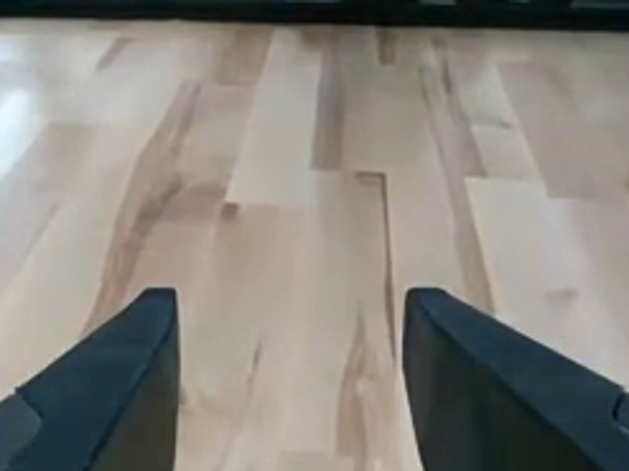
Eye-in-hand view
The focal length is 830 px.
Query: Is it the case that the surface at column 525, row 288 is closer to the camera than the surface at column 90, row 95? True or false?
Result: true
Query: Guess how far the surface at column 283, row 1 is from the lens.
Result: 28 inches
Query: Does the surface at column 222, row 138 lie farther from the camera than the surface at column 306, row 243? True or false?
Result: true
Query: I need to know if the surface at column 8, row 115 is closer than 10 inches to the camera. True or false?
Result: false
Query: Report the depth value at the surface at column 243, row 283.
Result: 15 inches
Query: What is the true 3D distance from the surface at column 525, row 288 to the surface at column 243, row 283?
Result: 5 inches
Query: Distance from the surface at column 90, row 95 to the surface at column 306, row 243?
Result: 10 inches
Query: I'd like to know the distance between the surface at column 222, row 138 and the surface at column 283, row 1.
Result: 10 inches
